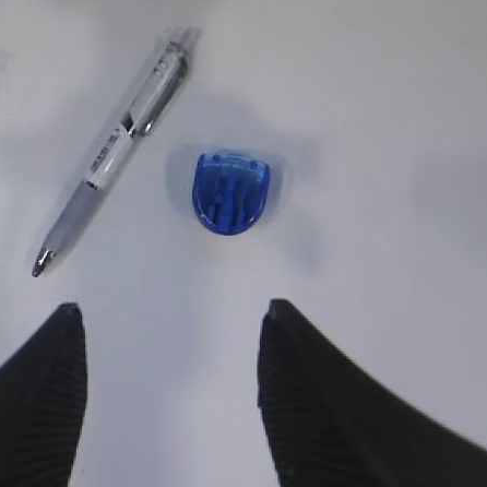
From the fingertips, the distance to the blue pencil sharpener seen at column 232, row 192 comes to 5.7 inches.
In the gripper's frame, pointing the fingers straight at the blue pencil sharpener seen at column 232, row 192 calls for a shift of 1.3 inches to the right and 1.1 inches down.
